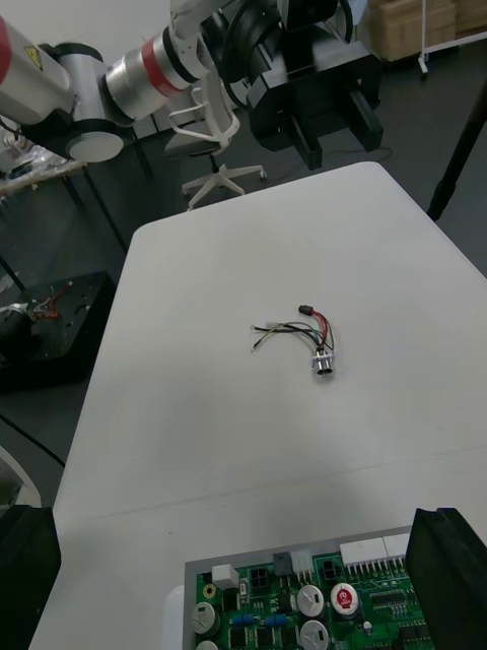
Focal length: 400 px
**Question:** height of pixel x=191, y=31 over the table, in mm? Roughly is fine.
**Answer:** 446 mm

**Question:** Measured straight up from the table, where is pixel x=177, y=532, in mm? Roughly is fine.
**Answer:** 0 mm

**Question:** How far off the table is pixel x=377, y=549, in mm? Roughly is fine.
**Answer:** 156 mm

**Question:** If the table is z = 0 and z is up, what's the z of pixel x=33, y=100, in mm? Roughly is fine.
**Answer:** 437 mm

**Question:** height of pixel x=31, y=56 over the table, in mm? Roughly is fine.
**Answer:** 474 mm

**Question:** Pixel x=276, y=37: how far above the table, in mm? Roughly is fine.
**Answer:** 428 mm

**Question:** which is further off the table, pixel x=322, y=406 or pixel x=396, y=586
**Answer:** Pixel x=396, y=586

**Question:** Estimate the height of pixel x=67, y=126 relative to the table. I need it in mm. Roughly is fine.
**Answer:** 397 mm

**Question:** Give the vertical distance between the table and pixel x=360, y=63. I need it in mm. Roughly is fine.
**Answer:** 396 mm

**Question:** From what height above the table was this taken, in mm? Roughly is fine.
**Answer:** 474 mm

